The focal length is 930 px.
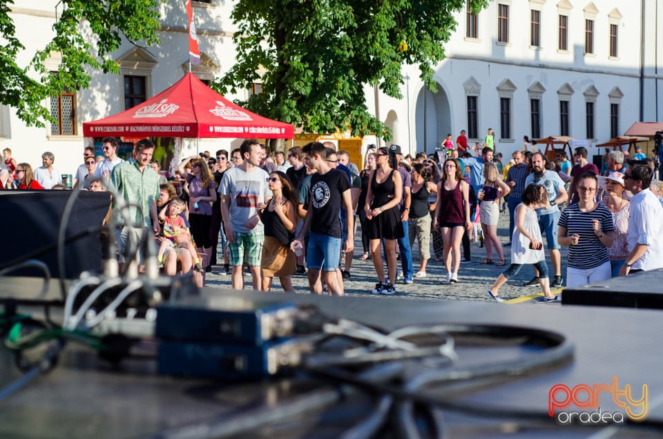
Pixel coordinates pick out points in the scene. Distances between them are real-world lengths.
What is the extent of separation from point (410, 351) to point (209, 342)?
36 centimetres

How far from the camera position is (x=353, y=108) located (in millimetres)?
25516

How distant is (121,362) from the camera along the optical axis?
5.32 feet

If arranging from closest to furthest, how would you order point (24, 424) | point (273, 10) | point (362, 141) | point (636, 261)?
point (24, 424)
point (636, 261)
point (273, 10)
point (362, 141)

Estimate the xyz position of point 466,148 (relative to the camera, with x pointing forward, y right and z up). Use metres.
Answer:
(37.66, 5.46, 2.86)

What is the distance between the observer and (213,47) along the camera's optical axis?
30.6m

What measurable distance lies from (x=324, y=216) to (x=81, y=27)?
65.5 feet

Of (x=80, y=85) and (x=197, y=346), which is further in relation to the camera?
(x=80, y=85)

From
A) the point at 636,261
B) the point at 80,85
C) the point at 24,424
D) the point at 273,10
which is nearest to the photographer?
the point at 24,424

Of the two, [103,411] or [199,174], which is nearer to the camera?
[103,411]

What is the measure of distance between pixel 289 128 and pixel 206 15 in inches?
493

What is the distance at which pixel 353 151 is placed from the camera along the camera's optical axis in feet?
115

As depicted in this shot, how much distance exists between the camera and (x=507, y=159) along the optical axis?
1697 inches

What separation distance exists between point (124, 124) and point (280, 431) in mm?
15833

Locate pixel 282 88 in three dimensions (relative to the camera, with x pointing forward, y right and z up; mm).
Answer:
(25438, -1349, 3594)

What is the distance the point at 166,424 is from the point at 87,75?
68.6 feet

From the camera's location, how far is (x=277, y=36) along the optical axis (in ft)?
84.8

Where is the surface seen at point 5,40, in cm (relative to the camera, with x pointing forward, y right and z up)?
(2455, -860, 472)

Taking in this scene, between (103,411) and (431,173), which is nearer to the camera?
(103,411)

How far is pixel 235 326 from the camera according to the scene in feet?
4.69

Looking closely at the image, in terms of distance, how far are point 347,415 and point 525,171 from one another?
14927 mm

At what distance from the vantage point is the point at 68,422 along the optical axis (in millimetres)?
1315

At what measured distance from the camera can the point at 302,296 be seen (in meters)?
2.44
